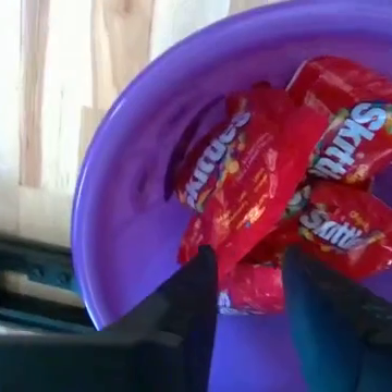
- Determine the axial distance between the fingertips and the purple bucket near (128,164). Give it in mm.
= 28
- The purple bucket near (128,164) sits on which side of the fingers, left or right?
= left
